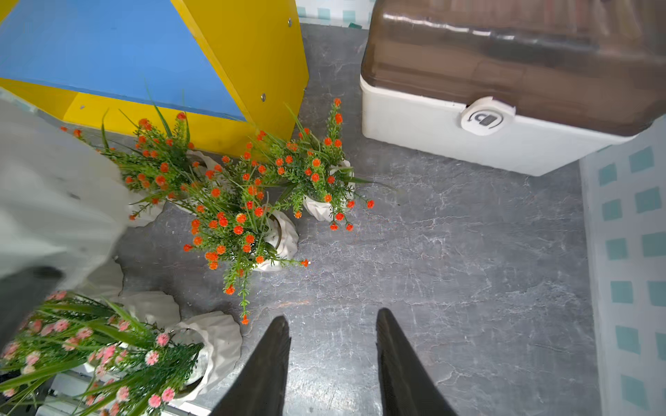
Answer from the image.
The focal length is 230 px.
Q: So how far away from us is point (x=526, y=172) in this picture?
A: The camera is 38.8 cm from point (x=526, y=172).
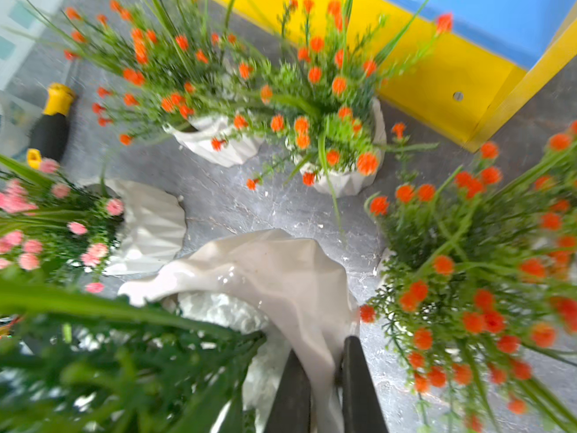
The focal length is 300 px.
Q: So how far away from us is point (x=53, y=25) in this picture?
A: The camera is 46.1 cm from point (x=53, y=25).
